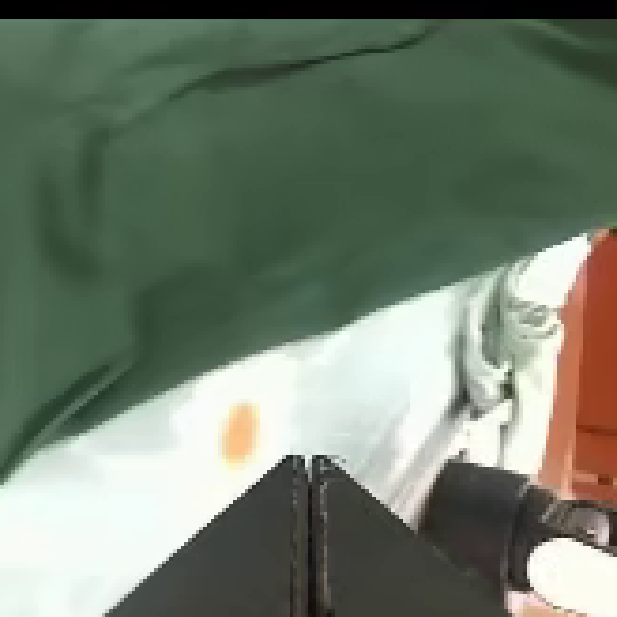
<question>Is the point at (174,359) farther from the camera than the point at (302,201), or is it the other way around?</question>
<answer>It's the point at (302,201).</answer>
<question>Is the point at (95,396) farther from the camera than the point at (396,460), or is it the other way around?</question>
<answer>It's the point at (396,460).</answer>
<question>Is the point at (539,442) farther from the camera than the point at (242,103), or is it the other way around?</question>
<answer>It's the point at (539,442).</answer>
